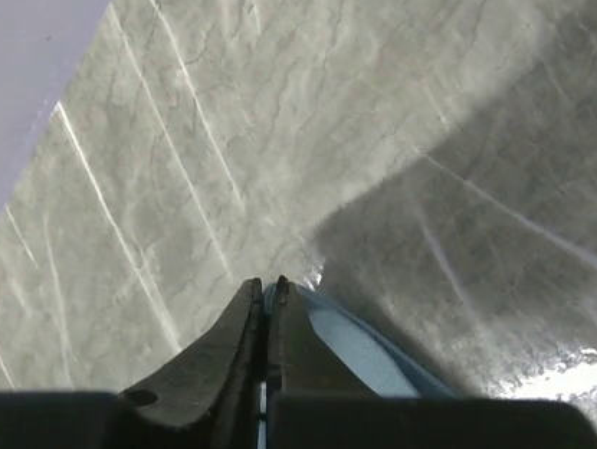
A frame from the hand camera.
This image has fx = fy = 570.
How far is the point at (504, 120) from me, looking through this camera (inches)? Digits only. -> 5
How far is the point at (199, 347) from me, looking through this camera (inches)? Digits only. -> 4
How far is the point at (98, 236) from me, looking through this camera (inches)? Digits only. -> 8
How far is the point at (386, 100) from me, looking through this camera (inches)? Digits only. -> 5
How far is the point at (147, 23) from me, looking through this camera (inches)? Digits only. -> 6
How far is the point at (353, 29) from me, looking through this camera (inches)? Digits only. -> 5
